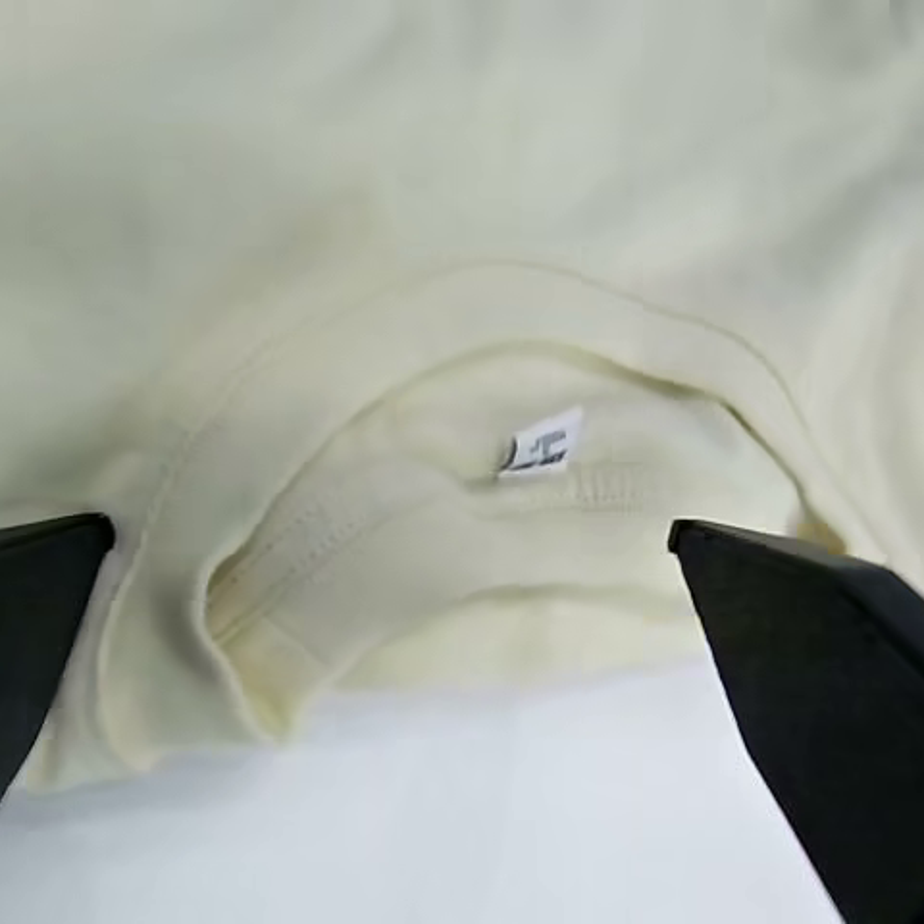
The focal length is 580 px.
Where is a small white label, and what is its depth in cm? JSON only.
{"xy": [543, 447], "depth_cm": 11.8}
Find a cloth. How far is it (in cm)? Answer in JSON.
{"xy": [193, 270], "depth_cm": 9.9}
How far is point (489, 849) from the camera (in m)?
0.138
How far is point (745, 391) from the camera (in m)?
0.137
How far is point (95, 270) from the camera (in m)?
0.096
